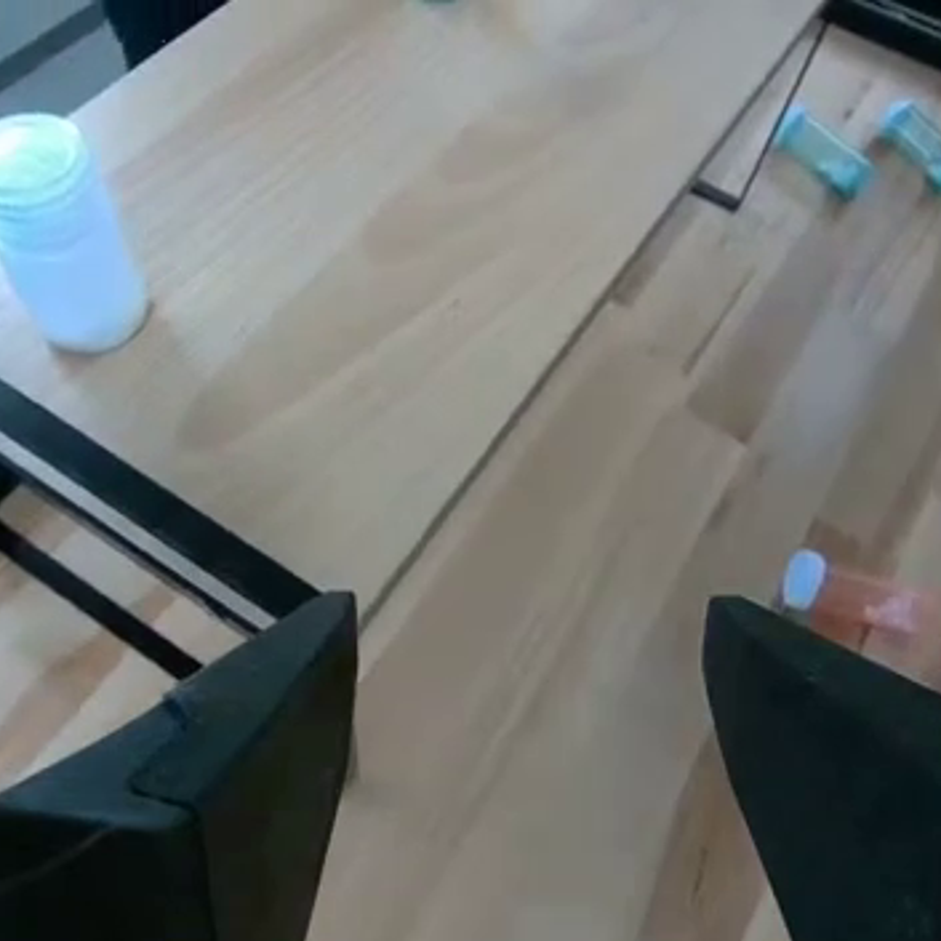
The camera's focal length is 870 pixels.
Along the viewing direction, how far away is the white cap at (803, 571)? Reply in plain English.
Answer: Measured from the camera, the white cap at (803, 571) is 388 mm away.
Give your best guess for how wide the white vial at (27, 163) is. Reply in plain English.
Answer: To grasp the white vial at (27, 163), the gripper must open about 32 mm.
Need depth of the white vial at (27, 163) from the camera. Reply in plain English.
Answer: The camera depth at the white vial at (27, 163) is 217 mm.
